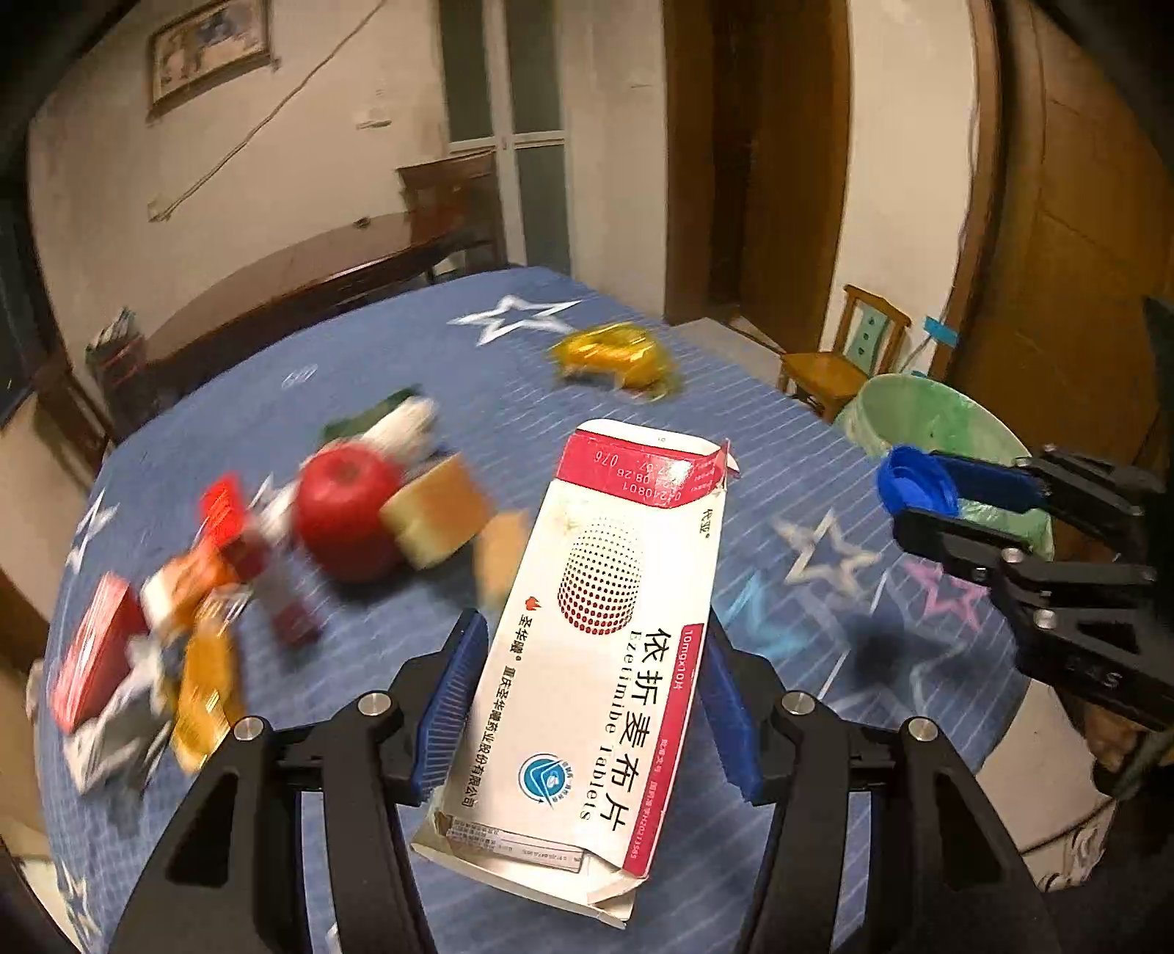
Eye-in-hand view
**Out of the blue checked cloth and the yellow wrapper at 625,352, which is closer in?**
blue checked cloth

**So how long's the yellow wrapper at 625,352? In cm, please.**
9.6

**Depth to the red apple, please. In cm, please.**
21.0

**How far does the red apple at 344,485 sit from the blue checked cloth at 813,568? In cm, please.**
26.2

